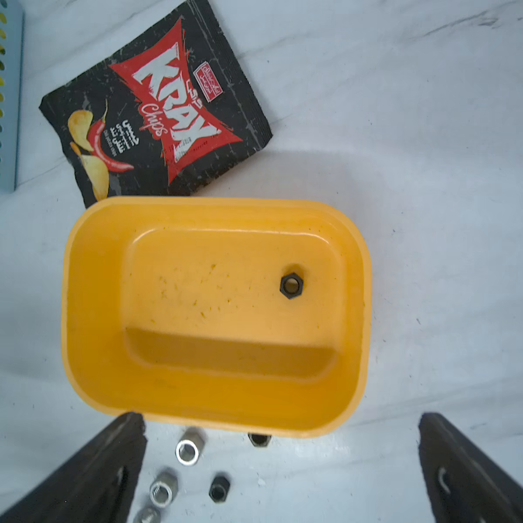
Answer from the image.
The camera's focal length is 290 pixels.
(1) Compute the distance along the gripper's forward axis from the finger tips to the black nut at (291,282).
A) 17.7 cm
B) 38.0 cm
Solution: A
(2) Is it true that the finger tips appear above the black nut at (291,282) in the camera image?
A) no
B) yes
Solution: A
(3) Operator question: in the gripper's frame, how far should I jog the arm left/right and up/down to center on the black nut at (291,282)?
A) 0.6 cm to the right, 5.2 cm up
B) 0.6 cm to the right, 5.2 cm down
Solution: B
